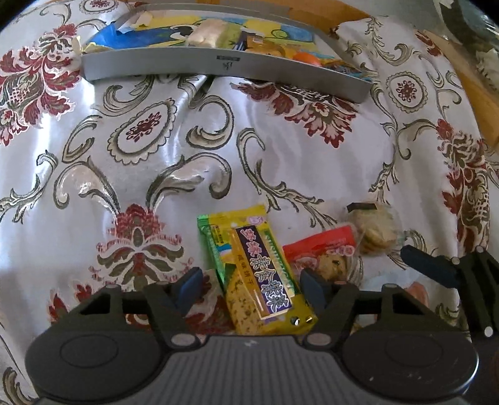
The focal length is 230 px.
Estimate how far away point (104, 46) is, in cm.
15.4
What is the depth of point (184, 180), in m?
0.17
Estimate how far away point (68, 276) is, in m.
0.13
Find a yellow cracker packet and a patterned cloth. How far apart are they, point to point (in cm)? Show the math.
Yellow cracker packet: at (265, 302), depth ≈ 13.7 cm
Patterned cloth: at (111, 169), depth ≈ 15.2 cm
Offset across the image ≈ 14.8 cm
Depth offset = 15.2 − 13.7 = 1.5 cm
Distance = √(offset across the image² + depth offset²) = √(14.8² + 1.5²) = 14.9 cm
